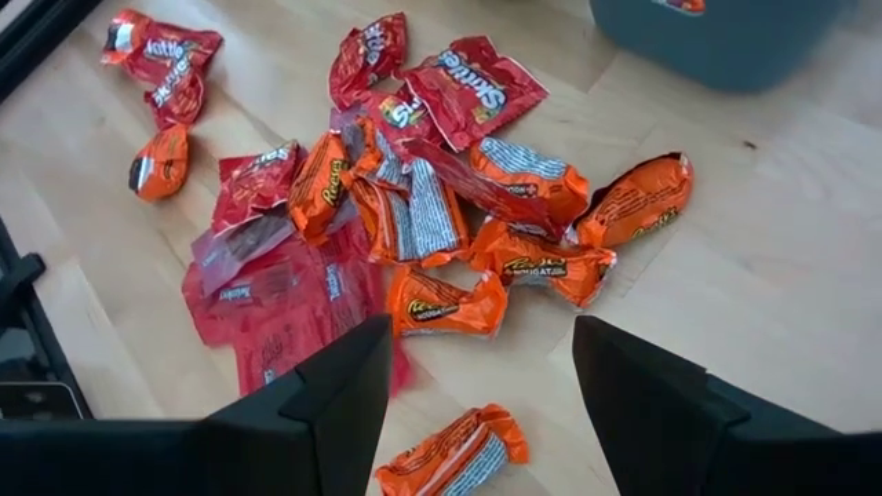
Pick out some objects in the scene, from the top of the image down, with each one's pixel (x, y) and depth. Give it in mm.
blue-gray plastic bin: [740, 46], 204 mm
red candy wrapper: [145, 47], 417 mm
red candy wrapper: [370, 55], 321 mm
red candy wrapper: [469, 90], 278 mm
red candy wrapper: [179, 98], 380 mm
red candy wrapper: [400, 116], 282 mm
orange candy wrapper: [378, 164], 266 mm
orange candy wrapper: [160, 168], 344 mm
orange candy wrapper: [522, 171], 245 mm
red candy wrapper: [251, 186], 305 mm
orange candy wrapper: [317, 190], 283 mm
orange candy wrapper: [651, 194], 220 mm
red candy wrapper: [528, 214], 201 mm
orange candy wrapper: [385, 214], 257 mm
orange candy wrapper: [438, 225], 247 mm
orange candy wrapper: [578, 274], 211 mm
orange candy wrapper: [418, 303], 236 mm
black smartphone: [32, 400], 281 mm
orange candy wrapper: [466, 453], 200 mm

